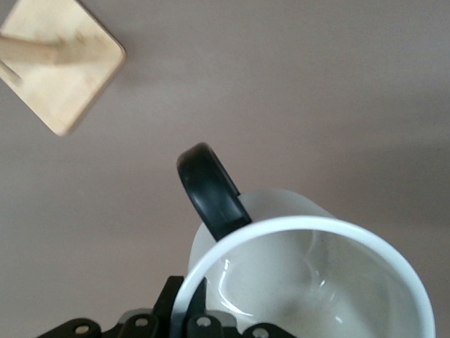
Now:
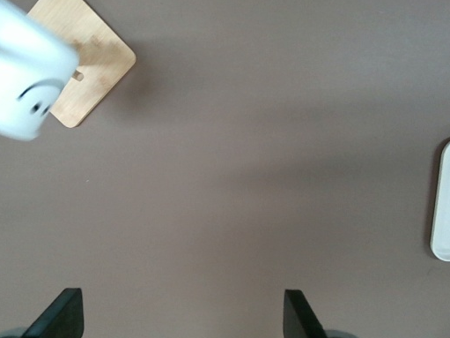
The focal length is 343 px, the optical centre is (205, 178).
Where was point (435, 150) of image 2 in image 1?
out of view
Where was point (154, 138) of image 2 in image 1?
[147, 146]
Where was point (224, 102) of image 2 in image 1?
[226, 103]
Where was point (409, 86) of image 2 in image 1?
out of view
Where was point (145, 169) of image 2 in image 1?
[138, 182]
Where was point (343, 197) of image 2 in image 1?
[387, 228]
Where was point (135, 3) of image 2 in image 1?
out of view
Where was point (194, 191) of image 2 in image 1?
[193, 210]
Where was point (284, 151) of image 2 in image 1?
[304, 165]
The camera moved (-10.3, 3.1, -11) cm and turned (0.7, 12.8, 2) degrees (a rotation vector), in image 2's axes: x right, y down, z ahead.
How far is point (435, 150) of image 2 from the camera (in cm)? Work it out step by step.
Same point in image 1: out of view, so can't triangulate
Depth ≈ 56.0 cm
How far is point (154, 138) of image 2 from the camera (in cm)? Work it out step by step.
Same point in image 1: (147, 146)
Lens distortion: small
Corrected for the turn = (147, 146) rotated by (-0.7, -12.8, -2) degrees = (63, 152)
Shift in x = 63 − 154 = -91 px
Pixels from centre = 63 − 205 = -142 px
Depth = (focal length × move right − pixels from centre × move ahead) ÷ shift = (343 × (-10.3) − (-142) × (-11)) ÷ (-91) = (-3532.9 − 1562) ÷ (-91) = -5094.9 ÷ (-91) = 56.0 cm
